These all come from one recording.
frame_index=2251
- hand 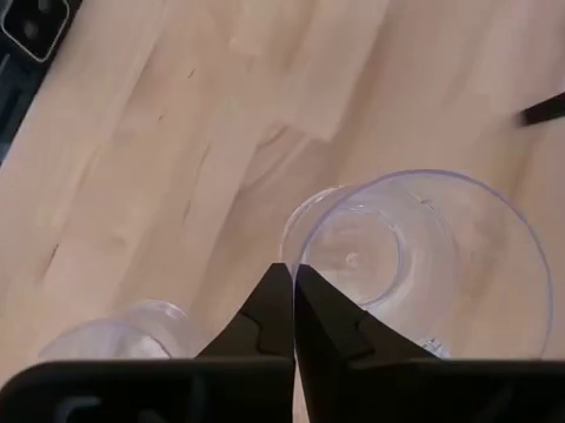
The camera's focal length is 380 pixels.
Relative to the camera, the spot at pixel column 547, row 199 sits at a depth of 11.1 inches.
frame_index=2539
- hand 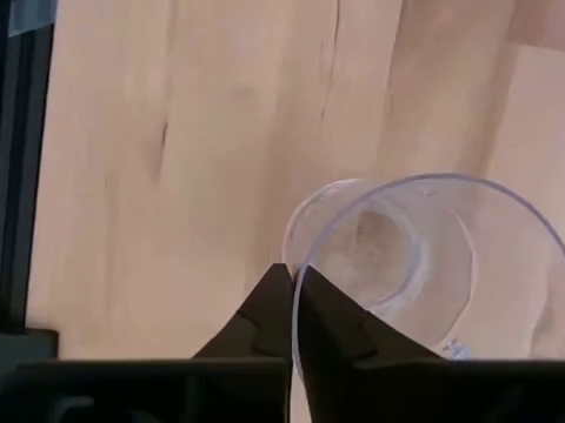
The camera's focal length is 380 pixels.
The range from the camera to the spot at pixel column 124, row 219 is 6.7 inches.
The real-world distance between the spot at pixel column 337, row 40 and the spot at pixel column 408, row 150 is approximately 2.2 inches.
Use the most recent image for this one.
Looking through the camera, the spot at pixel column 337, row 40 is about 6.4 inches away.
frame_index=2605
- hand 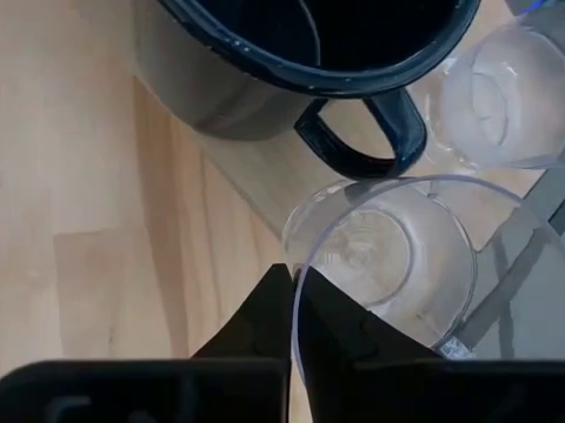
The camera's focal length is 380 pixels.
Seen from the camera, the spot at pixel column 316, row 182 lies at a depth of 7.4 inches.
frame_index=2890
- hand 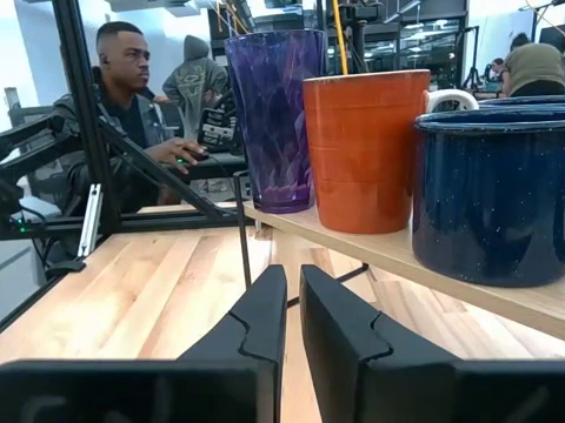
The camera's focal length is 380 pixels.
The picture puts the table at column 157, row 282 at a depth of 22.0 inches.
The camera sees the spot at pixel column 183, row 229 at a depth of 30.5 inches.
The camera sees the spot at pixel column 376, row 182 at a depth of 11.1 inches.
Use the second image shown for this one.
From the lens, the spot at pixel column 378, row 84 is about 6.5 inches away.
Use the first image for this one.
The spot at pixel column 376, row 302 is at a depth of 10.3 inches.
